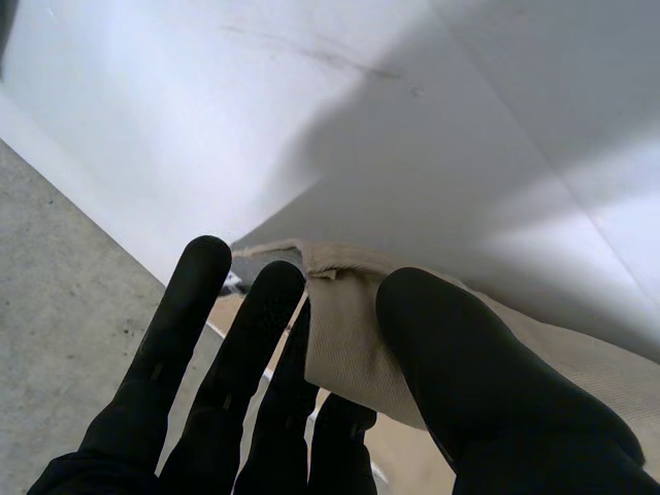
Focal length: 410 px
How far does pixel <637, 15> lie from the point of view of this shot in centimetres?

9.3

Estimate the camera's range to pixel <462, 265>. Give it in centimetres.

19.0

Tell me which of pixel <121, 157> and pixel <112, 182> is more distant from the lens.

pixel <112, 182>

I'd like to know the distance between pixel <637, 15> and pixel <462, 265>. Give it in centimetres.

11.5

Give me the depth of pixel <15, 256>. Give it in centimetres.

49.8

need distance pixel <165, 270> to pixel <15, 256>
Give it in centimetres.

18.3

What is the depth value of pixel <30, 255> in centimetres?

50.7

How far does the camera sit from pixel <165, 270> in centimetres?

51.1

